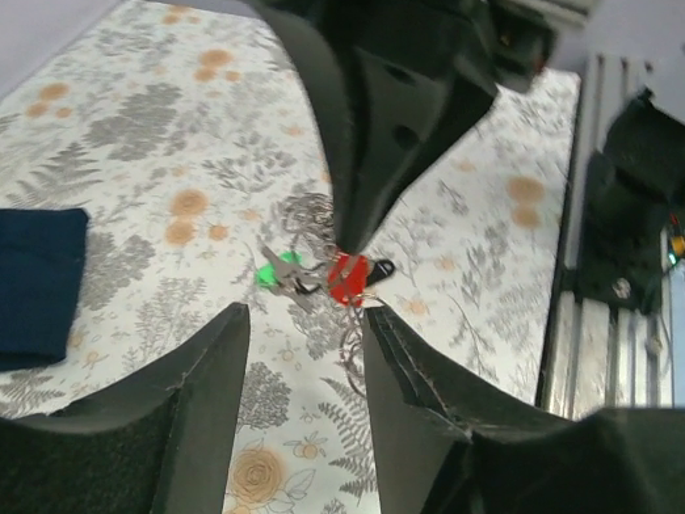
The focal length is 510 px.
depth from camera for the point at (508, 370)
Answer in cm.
42.2
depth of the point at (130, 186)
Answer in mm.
545
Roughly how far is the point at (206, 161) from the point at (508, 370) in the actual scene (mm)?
381
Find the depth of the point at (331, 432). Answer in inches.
15.3
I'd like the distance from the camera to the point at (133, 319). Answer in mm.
445
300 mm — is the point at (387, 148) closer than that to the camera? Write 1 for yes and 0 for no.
1
